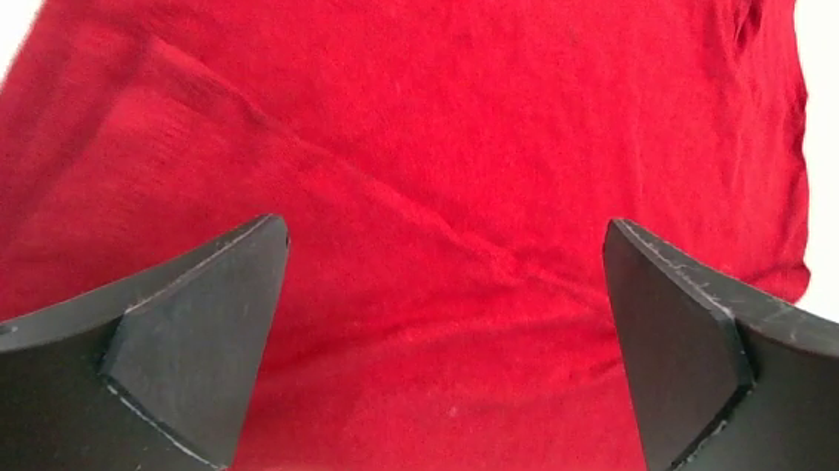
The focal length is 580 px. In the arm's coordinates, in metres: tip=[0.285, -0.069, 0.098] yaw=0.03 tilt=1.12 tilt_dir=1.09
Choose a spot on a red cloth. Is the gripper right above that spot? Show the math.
Red cloth: pixel (417, 30)
Going straight down, the gripper lands at: (287, 215)
Error right in the image ≈ 0.057 m
Error up in the image ≈ 0.075 m
Image right, in the arm's axes = (cos(yaw), sin(yaw)) = (cos(0.03), sin(0.03)) = (1.000, 0.030)
Image up, in the arm's axes = (-sin(yaw), cos(yaw)) = (-0.030, 1.000)
Move = error right * image right + error up * image up = 0.057 * (1.000, 0.030) + 0.075 * (-0.030, 1.000) = (0.055, 0.077) m
Goal = tip + move = (0.285, -0.069) + (0.055, 0.077) = (0.340, 0.008) m
Length of the move = sqrt(0.055^2 + 0.077^2) = 0.095 m
Lined up (within 0.02 m)? 0.095 >= 0.02, so no
